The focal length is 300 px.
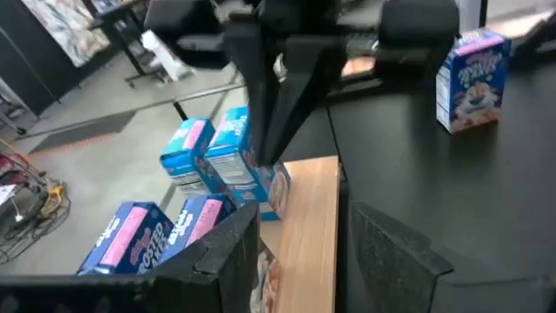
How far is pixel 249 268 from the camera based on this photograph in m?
0.08

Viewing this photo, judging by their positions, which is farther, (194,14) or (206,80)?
(206,80)

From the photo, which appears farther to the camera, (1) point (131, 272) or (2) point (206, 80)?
(2) point (206, 80)

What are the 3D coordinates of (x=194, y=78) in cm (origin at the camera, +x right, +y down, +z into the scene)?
(-101.1, -94.1, 362.5)

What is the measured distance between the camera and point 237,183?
0.32 m

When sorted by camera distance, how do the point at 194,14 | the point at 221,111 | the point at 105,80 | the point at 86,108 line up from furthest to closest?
the point at 105,80, the point at 86,108, the point at 221,111, the point at 194,14

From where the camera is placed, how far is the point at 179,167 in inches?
12.54

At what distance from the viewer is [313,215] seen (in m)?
0.35

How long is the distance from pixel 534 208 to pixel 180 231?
359 mm

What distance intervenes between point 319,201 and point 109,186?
2.44 metres

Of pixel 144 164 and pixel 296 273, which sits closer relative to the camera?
pixel 296 273

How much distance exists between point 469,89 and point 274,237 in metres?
0.32

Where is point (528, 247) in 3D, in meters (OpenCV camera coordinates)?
(0.246, 0.089, 0.288)

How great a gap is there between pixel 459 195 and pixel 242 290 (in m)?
0.36

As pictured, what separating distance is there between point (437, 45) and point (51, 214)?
289.7cm

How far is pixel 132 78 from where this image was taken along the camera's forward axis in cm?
431.1

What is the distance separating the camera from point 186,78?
12.238 feet

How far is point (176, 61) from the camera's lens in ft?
11.75

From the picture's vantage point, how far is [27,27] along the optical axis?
13.959ft

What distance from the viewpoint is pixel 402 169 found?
1.362 feet

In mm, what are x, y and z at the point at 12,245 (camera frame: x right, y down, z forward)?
(-1960, 655, 2167)

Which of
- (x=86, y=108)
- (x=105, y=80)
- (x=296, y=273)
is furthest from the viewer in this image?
(x=105, y=80)

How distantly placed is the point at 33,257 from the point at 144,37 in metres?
2.45
